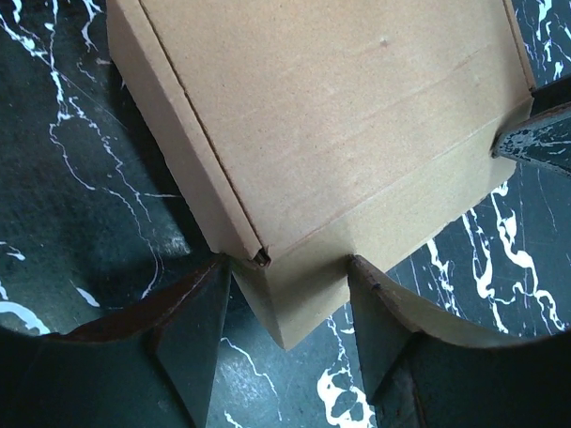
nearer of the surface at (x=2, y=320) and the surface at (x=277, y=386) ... the surface at (x=2, y=320)
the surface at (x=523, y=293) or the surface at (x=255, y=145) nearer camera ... the surface at (x=255, y=145)
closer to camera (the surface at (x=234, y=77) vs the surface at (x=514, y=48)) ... the surface at (x=234, y=77)
